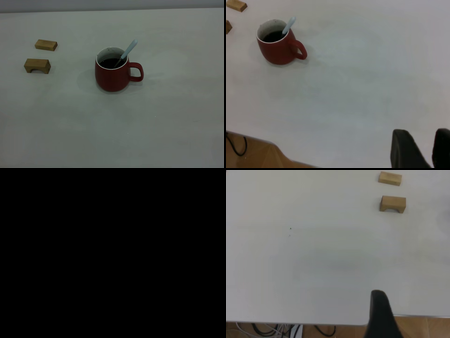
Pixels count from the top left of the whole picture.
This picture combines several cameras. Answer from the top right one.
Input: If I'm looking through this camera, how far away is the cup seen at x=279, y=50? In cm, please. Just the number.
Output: 52.2
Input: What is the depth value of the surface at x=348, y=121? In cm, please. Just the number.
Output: 49.0
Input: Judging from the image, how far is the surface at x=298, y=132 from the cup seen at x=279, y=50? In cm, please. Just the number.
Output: 20.2
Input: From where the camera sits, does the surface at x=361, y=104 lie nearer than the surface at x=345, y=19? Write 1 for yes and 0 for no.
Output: 1
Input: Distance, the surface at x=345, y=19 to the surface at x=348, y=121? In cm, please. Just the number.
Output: 33.2
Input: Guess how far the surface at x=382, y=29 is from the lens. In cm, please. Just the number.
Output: 63.4
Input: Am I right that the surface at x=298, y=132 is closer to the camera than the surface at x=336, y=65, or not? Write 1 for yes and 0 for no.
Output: 1
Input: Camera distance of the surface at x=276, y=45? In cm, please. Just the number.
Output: 50.5
